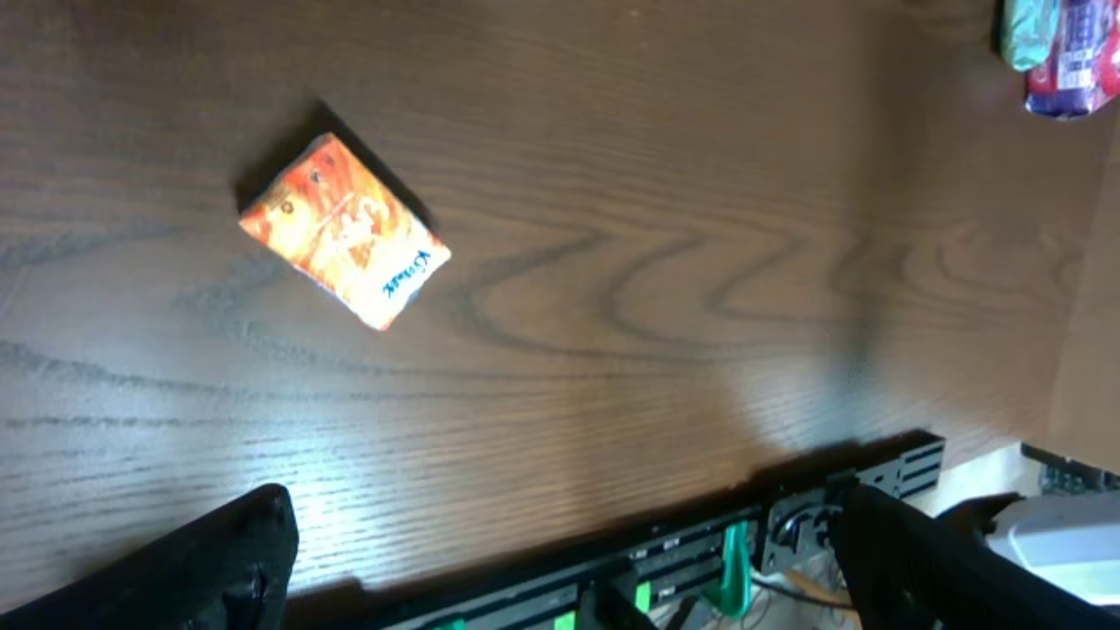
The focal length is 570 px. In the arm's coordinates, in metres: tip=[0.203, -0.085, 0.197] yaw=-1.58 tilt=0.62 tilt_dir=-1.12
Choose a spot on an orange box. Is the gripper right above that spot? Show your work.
Orange box: pixel (328, 217)
Where the gripper would land: (320, 312)
Gap right in the picture ≈ 0.000 m
Gap up in the picture ≈ 0.045 m
Picture right, in the arm's axes = (cos(yaw), sin(yaw)) = (cos(-1.58), sin(-1.58)) = (-0.009, -1.000)
Picture up, in the arm's axes = (-sin(yaw), cos(yaw)) = (1.000, -0.009)
Move = gap right × picture right + gap up × picture up = 0.000 × (-0.009, -1.000) + 0.045 × (1.000, -0.009) = (0.045, 0.000) m
Target = tip + move = (0.203, -0.085) + (0.045, 0.000) = (0.248, -0.085) m
Distance to move = √(0.045² + 0.000²) = 0.045 m
Lined up (within 0.02 m)? 0.045 ≥ 0.02, so no
